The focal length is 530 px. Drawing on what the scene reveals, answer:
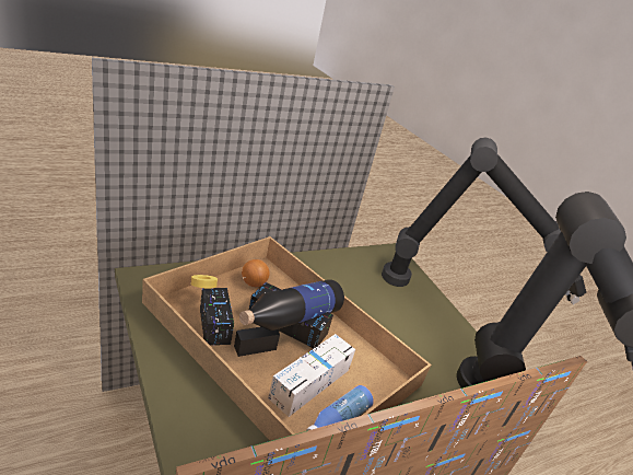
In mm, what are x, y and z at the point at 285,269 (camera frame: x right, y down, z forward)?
(-88, 94, 1528)

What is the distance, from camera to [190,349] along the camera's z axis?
120.4 cm

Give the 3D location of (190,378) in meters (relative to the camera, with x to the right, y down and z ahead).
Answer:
(-0.275, 0.308, 1.158)

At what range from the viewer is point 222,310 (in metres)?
1.249

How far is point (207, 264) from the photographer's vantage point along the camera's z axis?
1409 millimetres

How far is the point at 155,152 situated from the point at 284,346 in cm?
71.8

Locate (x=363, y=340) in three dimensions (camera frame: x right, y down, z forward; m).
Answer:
(0.123, 0.271, 1.362)

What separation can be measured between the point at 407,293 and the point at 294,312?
1.607ft

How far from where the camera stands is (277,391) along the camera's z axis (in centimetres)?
111.6

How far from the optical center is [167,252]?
5.943 feet

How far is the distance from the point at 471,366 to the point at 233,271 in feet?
2.277

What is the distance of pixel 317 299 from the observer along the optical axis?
50.39 inches

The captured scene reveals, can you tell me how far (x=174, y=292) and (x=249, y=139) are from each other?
0.575m

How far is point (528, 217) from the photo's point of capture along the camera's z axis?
1.381 meters

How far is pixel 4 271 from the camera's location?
98.44 inches

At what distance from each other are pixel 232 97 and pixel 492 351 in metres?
1.023

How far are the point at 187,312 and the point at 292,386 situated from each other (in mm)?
375

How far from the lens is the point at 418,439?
104.3cm
